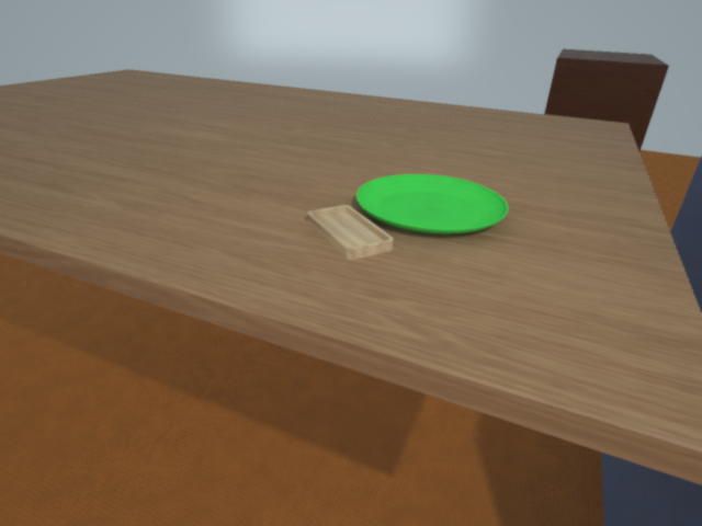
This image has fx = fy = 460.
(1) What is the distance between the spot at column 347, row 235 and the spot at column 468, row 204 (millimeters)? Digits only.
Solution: 191
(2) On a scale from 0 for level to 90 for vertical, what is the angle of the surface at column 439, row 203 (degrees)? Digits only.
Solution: 0
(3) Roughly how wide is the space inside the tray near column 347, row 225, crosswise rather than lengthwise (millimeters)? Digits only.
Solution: 49
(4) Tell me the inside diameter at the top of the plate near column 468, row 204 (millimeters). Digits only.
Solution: 183
